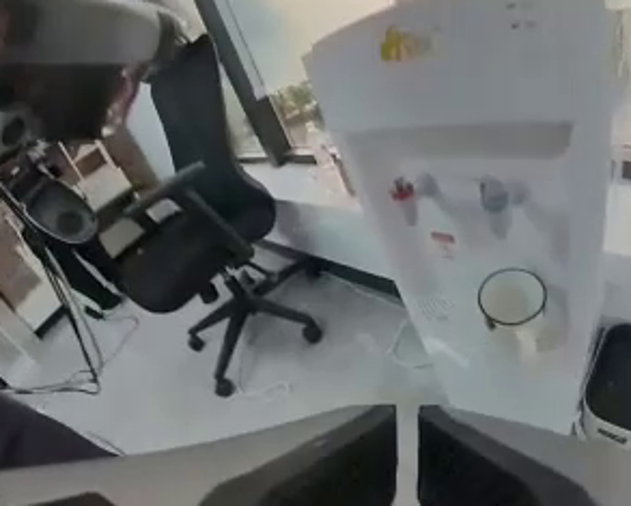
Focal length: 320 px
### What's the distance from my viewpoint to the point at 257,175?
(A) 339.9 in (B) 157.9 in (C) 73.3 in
C

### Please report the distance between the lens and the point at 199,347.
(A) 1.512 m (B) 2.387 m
A

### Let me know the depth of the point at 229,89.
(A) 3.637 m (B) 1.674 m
B

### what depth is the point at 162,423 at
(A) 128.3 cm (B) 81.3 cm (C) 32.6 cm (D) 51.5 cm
A

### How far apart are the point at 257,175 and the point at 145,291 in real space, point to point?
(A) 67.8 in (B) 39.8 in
B

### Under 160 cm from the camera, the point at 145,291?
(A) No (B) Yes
B

